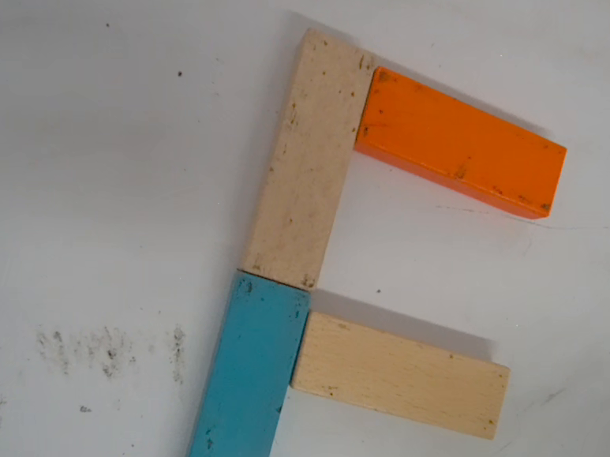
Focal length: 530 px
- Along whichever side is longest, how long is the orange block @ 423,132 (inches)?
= 3.4
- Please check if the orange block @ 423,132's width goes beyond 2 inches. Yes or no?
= No.
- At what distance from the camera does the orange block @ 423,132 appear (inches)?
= 8.2
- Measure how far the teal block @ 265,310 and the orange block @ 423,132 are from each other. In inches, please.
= 3.5
